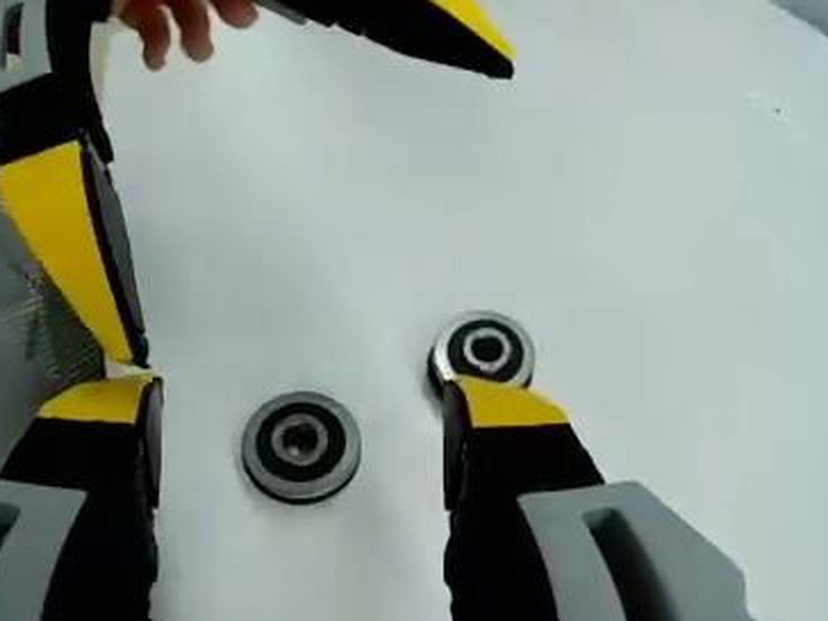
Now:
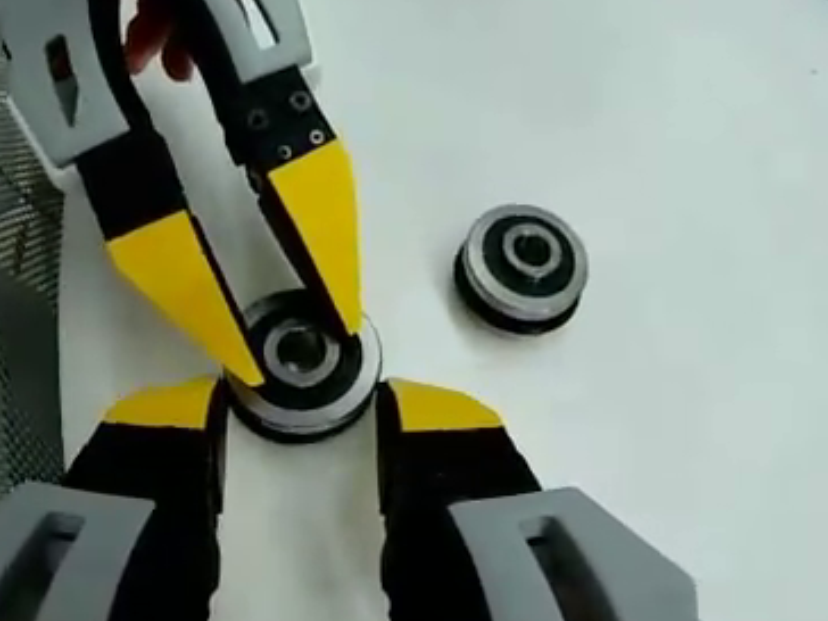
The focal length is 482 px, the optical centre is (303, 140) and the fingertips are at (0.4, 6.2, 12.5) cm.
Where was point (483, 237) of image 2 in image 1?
[448, 341]
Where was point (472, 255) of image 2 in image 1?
[438, 356]
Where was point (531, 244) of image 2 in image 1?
[486, 344]
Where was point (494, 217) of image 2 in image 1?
[458, 323]
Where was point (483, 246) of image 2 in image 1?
[447, 348]
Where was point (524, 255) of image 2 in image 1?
[480, 354]
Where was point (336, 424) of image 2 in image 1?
[330, 489]
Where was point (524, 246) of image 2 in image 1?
[480, 347]
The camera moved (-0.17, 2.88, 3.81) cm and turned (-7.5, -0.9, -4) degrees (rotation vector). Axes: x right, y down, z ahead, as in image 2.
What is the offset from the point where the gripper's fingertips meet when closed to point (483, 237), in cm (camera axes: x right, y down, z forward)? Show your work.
In image 1: (448, 341)
Lens distortion: large, but it has little effect on this depth
Without the rotation = (448, 341) rotated by (7.5, 0.9, 4) degrees = (438, 280)
Shift in x = 438 - 483 = -45 px
Pixels from centre = 438 - 303 = 135 px
Depth = (focal length * move right - pixels from centre * move ahead) / shift = (482 * (-0.17) - 135 * 3.81) / (-45) = (-81.94 - 514.35) / (-45) = -596.29 / (-45) = 13.3 cm
Right of the camera: about 5.3 cm
Down from the camera: about 2.9 cm
From the fingertips = (right, down, depth) - fingertips = (5.3, 2.9, 13.3) - (0.4, 6.2, 12.5) = (4.9, -3.3, 0.8) cm
Between the fingers? no
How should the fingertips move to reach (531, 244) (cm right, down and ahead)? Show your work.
In image 1: (486, 344)
Lens distortion: large, but it has little effect on this depth
Without the rotation = (486, 344) rotated by (7.5, 0.9, 4) degrees = (474, 286)
Shift in x = 474 - 531 = -57 px
Pixels from centre = 474 - 303 = 171 px
Depth = (focal length * move right - pixels from centre * move ahead) / shift = (482 * (-0.17) - 171 * 3.81) / (-57) = (-81.94 - 651.51) / (-57) = -733.45 / (-57) = 12.9 cm
Right of the camera: about 6.7 cm
Down from the camera: about 3.1 cm
From the fingertips = (right, down, depth) - fingertips = (6.7, 3.1, 12.9) - (0.4, 6.2, 12.5) = (6.3, -3.1, 0.4) cm
Between the fingers? no
